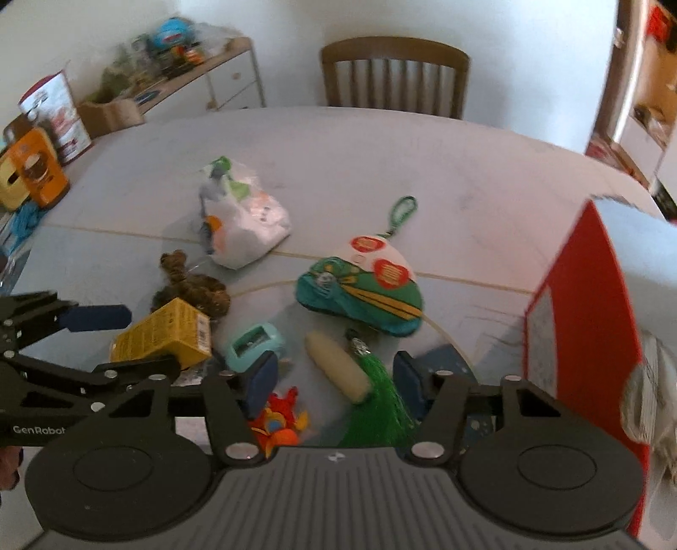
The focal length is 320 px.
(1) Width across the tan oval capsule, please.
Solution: Roughly 1.8 centimetres.
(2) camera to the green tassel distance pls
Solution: The green tassel sits about 16.8 centimetres away.
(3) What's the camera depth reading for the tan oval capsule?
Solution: The tan oval capsule sits about 17.8 centimetres away.
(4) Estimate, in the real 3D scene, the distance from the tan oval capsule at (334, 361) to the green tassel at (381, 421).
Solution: They're about 4.4 centimetres apart.
